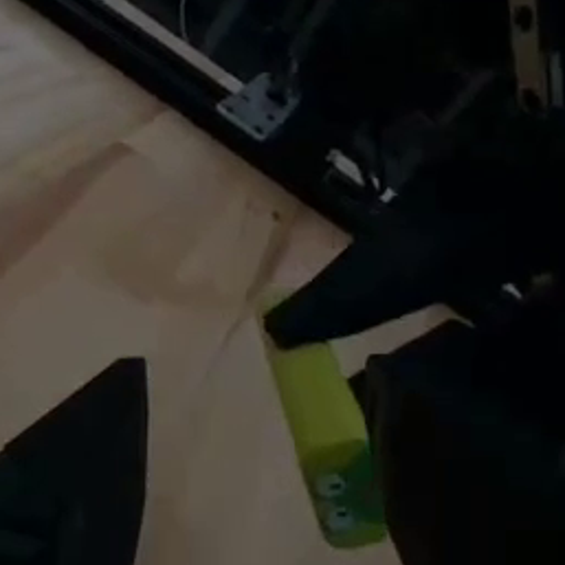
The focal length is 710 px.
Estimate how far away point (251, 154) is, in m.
0.616
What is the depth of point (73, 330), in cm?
34.4
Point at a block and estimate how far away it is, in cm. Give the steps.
Location: (324, 438)
Opposite edges: (303, 347), (363, 545)
Size in pixels = √((363 - 303)² + (545 - 347)²) = 207 px
Physical size ≈ 4.3 cm
Distance = focal length · physical size / size in pixels = 710 · 4.3 / 207 = 14.7 cm
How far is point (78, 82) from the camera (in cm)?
56.0
